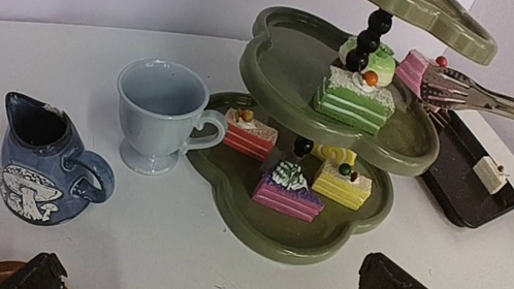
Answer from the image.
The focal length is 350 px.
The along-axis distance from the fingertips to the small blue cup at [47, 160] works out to 5.6 inches.
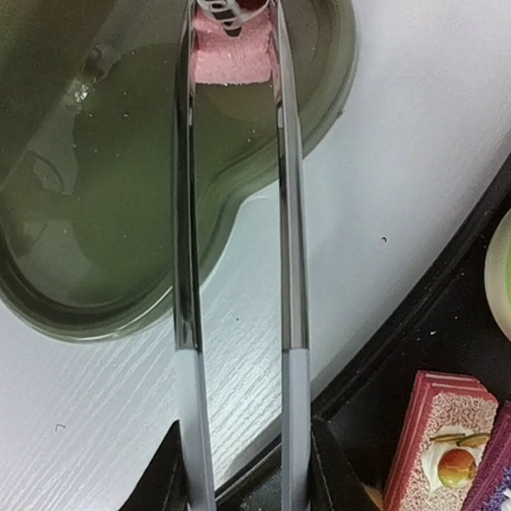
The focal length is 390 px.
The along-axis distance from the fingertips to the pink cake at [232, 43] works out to 2.9 inches.
